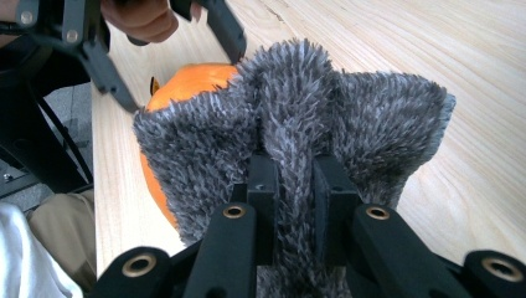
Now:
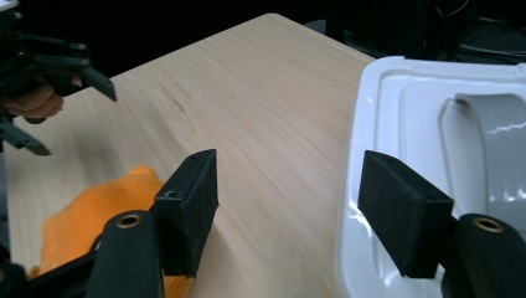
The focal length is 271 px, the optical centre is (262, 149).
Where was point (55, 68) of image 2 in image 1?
out of view
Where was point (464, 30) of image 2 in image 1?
out of view
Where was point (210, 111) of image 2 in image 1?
[315, 21]
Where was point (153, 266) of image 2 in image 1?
on the gripper
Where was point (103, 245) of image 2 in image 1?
on the gripper
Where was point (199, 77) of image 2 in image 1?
out of view
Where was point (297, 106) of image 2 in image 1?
[434, 20]
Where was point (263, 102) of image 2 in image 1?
[385, 15]
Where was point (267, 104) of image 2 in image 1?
[391, 17]
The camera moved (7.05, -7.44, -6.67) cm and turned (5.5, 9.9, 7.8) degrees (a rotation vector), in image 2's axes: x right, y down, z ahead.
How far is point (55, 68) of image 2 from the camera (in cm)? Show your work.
In image 1: out of view, so can't triangulate
Depth: about 28.5 cm
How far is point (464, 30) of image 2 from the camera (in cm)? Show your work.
In image 1: out of view, so can't triangulate
Depth: about 166.8 cm
